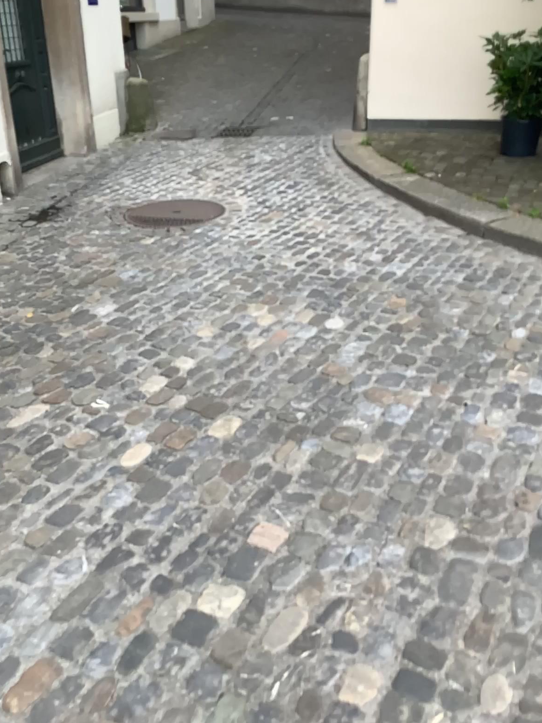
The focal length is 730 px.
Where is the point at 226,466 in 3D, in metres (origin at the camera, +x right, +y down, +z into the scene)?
(-0.15, 0.34, 2.41)

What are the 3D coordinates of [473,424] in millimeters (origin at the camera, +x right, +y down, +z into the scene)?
(715, 222, 2597)

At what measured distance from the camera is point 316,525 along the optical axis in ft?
7.02

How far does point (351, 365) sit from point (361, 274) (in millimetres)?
1032

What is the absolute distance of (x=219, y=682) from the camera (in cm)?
167

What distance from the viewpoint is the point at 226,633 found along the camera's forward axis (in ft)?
5.89

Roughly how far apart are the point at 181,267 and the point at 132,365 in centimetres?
117

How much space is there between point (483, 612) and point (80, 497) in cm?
122

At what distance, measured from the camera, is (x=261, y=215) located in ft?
15.9

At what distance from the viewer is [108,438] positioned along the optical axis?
256 centimetres

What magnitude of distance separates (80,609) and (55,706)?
0.27 m

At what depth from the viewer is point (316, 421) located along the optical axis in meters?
2.65

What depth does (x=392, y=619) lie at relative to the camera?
1824 mm

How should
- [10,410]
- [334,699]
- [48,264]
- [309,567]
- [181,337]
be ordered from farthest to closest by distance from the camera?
[48,264] → [181,337] → [10,410] → [309,567] → [334,699]

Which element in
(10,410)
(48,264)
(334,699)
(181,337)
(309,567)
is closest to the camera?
(334,699)

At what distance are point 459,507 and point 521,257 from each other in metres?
2.39

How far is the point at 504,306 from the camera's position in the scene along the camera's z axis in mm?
3537

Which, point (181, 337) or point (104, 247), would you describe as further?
point (104, 247)

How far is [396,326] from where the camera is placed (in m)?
3.33

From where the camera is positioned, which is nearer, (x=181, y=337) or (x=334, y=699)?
(x=334, y=699)

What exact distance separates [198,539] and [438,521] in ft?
2.28

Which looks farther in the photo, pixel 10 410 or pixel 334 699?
pixel 10 410

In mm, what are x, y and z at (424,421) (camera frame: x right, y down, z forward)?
(550, 213, 2631)
